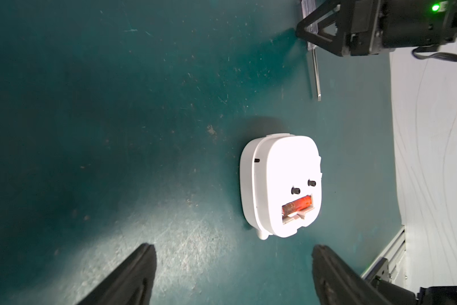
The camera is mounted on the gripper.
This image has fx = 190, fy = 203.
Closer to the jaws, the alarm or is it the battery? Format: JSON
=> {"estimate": "alarm"}
